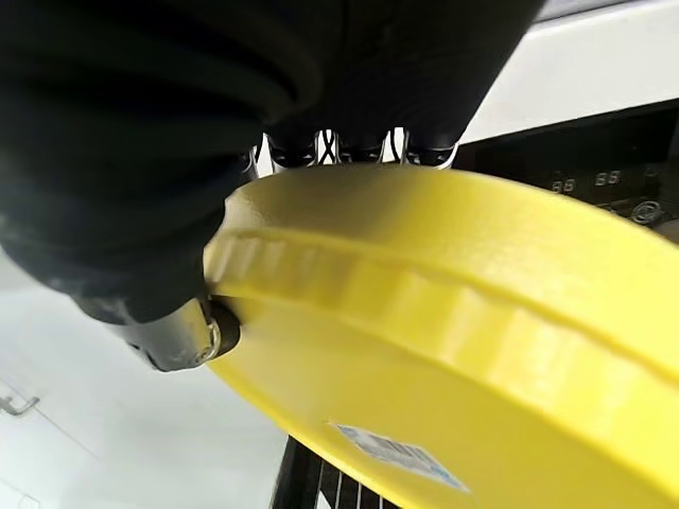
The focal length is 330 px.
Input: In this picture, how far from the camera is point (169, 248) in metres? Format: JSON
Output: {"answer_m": 0.063}
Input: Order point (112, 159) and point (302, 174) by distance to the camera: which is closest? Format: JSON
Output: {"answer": "point (112, 159)"}
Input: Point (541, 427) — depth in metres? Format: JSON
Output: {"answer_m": 0.062}
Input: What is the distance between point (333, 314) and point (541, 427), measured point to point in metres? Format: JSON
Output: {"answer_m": 0.044}
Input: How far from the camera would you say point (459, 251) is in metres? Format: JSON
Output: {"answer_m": 0.061}
